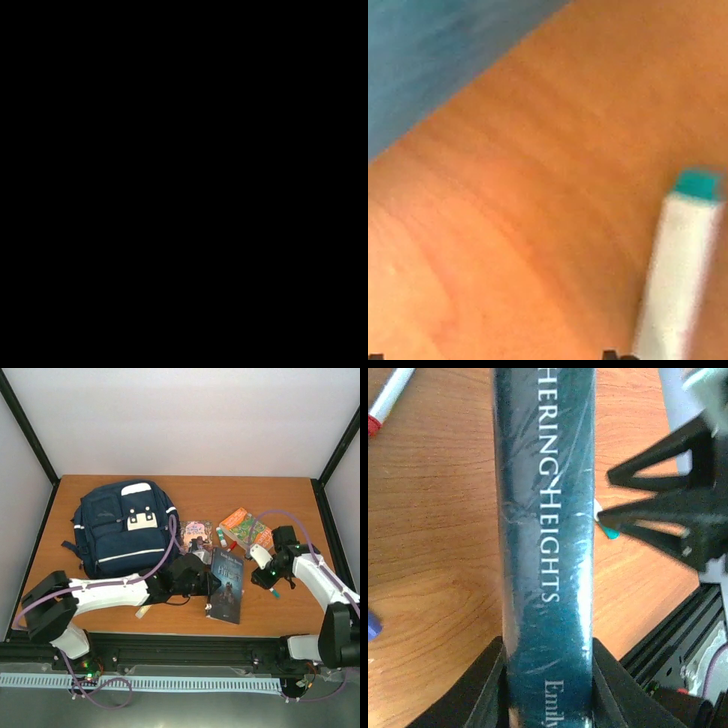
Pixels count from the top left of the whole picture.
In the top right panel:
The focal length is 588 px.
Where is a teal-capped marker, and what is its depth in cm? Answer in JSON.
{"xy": [676, 268], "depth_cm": 14.6}
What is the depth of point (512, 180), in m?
0.156
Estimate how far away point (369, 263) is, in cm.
16.0
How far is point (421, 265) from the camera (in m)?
0.159
